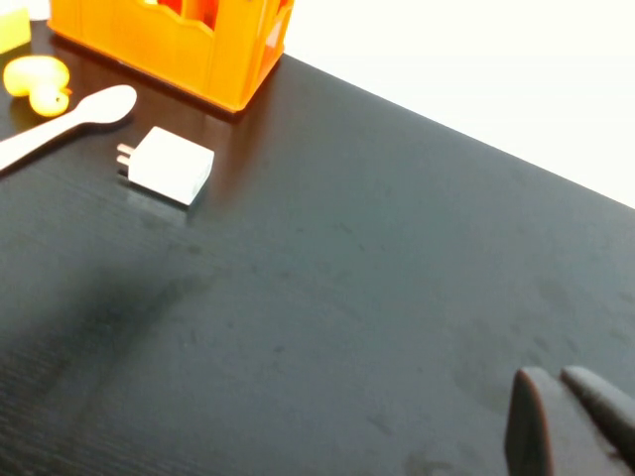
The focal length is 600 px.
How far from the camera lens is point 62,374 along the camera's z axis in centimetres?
38.3

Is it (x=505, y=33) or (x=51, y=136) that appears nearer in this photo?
(x=51, y=136)

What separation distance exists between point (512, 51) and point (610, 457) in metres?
0.61

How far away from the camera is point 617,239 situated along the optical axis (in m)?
0.66

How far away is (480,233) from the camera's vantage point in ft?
1.95

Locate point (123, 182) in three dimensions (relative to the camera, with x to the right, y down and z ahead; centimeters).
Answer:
(-15.8, -5.6, 49.7)

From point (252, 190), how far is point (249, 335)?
0.493 ft

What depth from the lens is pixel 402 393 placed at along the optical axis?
45.1 centimetres

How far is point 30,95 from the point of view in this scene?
0.50 meters

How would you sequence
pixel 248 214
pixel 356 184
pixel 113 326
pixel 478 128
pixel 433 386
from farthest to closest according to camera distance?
pixel 478 128
pixel 356 184
pixel 248 214
pixel 433 386
pixel 113 326

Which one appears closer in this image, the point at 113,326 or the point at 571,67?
the point at 113,326

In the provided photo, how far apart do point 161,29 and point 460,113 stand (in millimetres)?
339

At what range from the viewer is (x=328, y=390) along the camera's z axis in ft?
1.42

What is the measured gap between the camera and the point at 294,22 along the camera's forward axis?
0.67m

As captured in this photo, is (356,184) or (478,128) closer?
(356,184)

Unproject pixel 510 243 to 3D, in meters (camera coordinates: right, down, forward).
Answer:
(0.193, -0.008, 0.599)

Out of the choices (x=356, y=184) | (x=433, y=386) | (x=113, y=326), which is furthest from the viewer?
(x=356, y=184)

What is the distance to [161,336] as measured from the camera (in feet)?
1.38

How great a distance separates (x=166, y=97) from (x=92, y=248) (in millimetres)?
199

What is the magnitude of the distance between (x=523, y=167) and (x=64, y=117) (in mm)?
482

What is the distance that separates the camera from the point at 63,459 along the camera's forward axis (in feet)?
1.16

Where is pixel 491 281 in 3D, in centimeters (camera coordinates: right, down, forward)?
(16.2, 2.7, 55.6)

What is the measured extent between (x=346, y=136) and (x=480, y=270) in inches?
7.70
